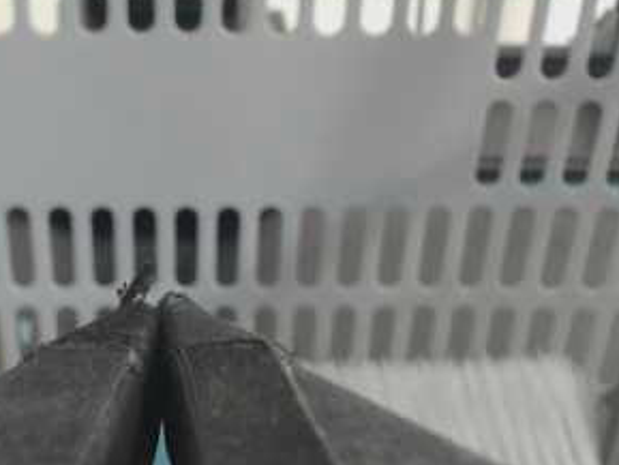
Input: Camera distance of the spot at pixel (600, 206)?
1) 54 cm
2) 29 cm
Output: 1)
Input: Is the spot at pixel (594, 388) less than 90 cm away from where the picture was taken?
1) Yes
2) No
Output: 1)
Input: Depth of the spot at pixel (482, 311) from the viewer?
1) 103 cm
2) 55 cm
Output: 2)
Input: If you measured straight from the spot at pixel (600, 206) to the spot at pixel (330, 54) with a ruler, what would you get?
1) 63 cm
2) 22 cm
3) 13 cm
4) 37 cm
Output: 3)
